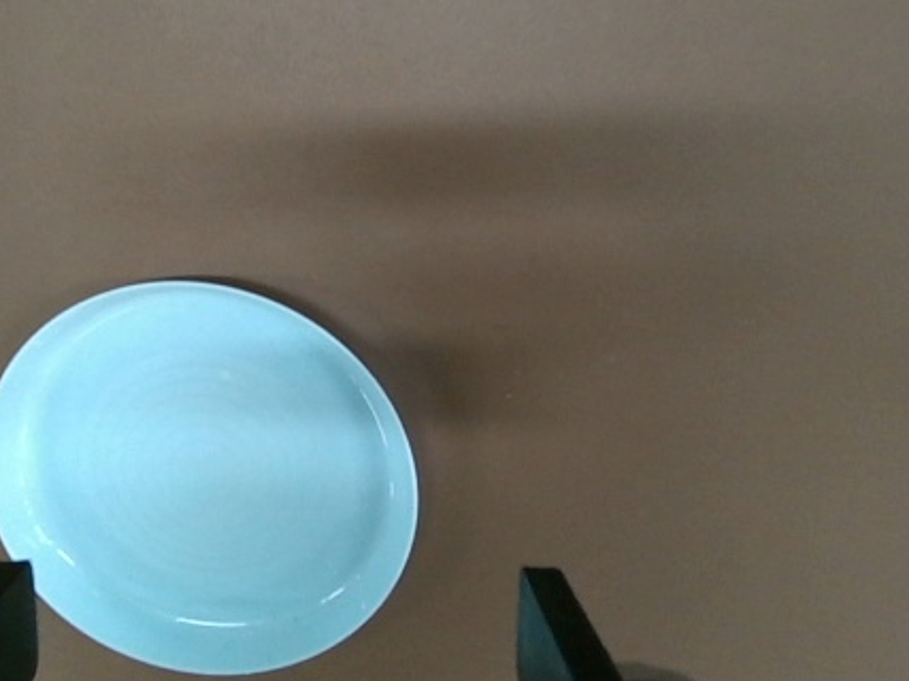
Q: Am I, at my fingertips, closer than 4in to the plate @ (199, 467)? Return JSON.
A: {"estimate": false}
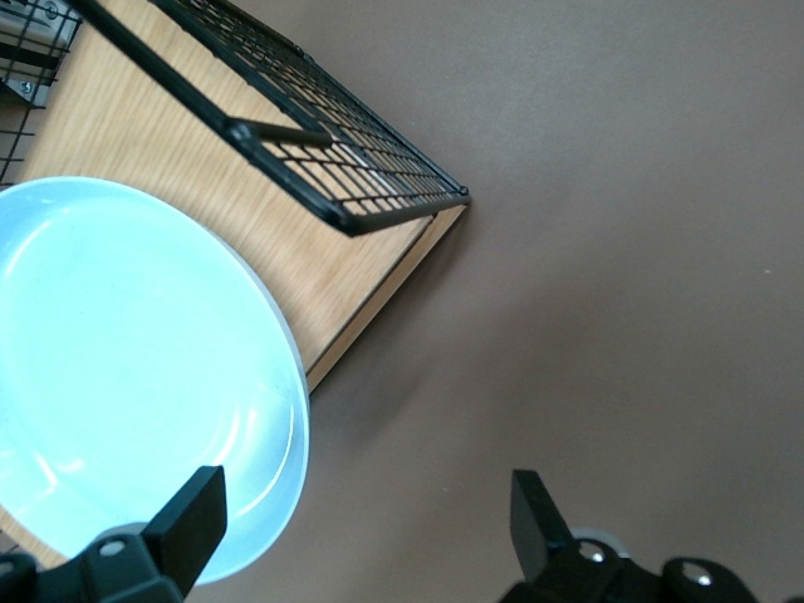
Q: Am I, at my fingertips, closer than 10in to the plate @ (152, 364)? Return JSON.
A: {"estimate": true}
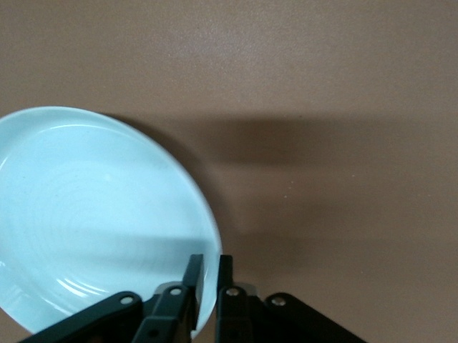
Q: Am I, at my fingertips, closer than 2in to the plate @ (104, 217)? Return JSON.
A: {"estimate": false}
